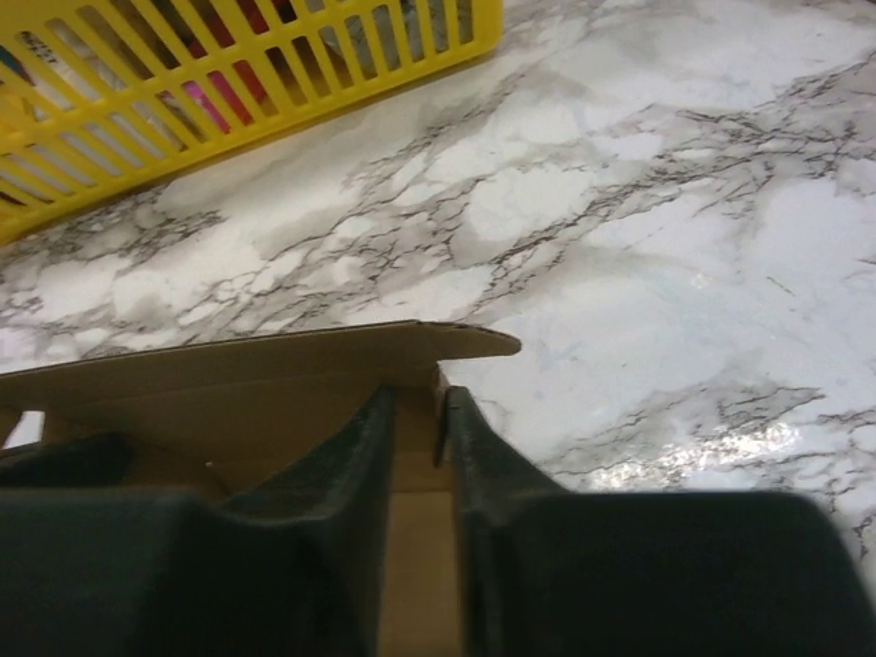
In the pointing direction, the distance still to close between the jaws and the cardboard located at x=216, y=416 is 0.6 centimetres.
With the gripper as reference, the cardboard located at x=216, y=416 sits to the left.
